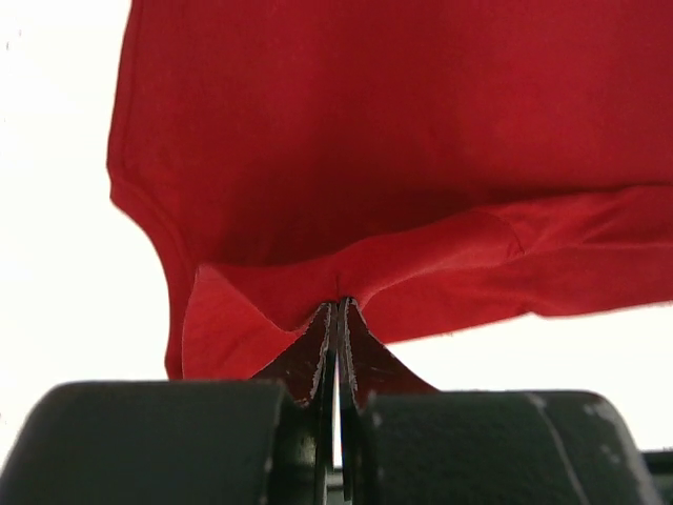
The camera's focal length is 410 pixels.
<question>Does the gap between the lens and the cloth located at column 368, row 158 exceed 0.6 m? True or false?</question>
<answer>false</answer>
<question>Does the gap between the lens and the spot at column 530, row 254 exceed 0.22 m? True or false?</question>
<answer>true</answer>
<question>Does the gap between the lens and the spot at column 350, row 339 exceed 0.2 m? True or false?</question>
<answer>false</answer>
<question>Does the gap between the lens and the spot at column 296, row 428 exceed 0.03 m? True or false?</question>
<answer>true</answer>
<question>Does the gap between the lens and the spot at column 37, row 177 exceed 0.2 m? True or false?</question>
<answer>true</answer>
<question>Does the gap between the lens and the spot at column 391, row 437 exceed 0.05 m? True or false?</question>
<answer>false</answer>
